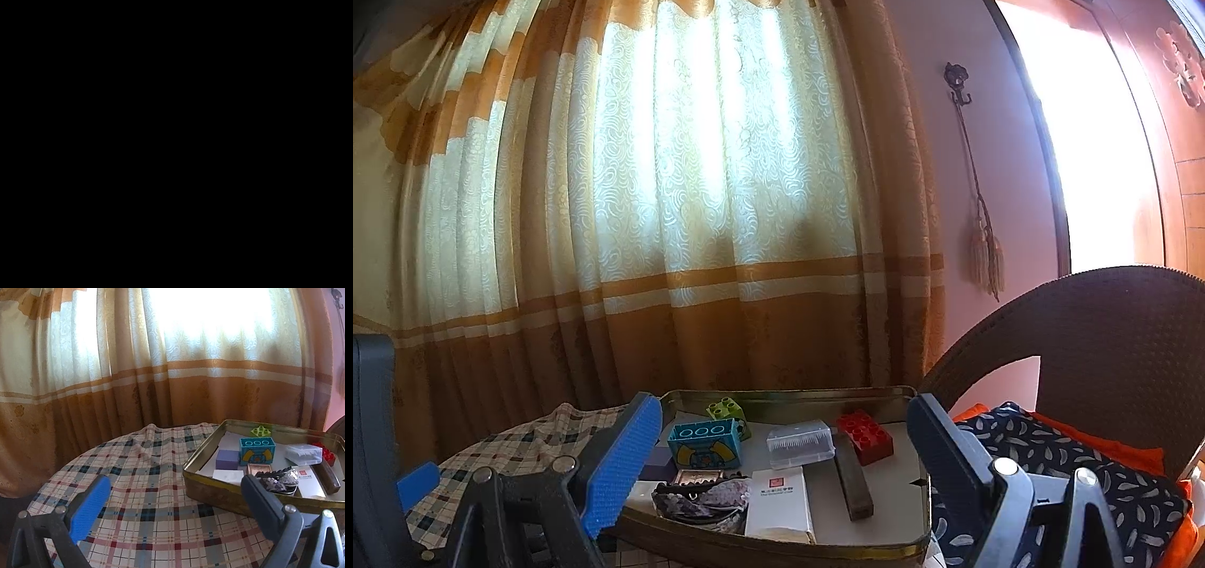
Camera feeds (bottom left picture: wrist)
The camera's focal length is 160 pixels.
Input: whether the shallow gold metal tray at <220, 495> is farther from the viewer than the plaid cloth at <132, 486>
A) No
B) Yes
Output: A
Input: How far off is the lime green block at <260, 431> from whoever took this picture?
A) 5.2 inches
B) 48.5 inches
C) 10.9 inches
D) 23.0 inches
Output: C
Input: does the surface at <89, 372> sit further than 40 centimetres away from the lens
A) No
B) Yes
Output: B
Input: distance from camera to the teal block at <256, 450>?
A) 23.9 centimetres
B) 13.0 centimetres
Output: A
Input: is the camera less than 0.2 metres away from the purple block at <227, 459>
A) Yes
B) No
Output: B
